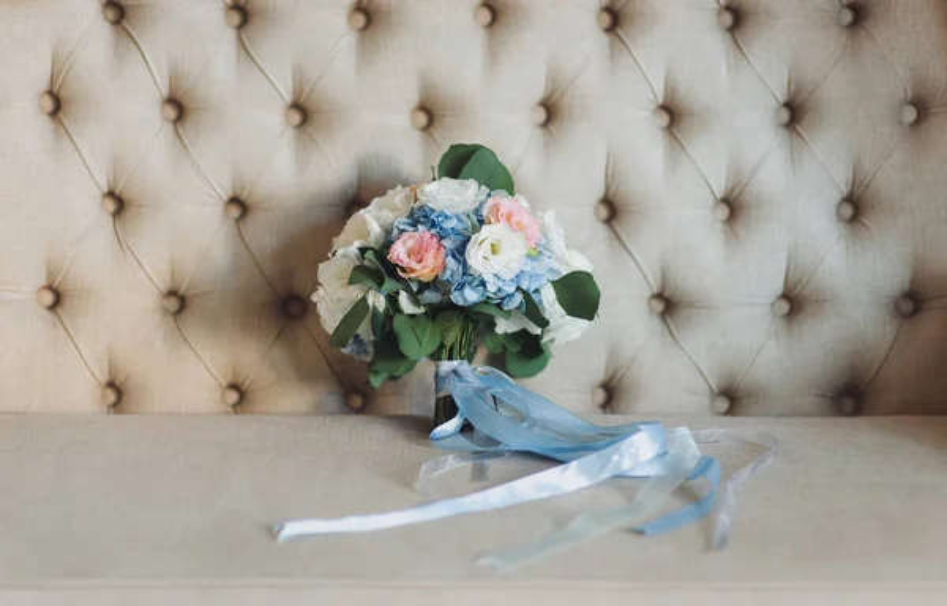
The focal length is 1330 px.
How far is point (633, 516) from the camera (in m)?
1.055
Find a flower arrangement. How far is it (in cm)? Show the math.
Location: (455, 275)
Edges: (316, 291), (591, 265)
Apparent span = sqrt((591 - 316)**2 + (291 - 265)**2) = 276 px
True span ~ 25.0 cm
Depth = focal length * true span / apparent span = 1330 * 25.0 / 276 = 120.5 cm
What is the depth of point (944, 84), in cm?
135.2
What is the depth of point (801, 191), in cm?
136.2
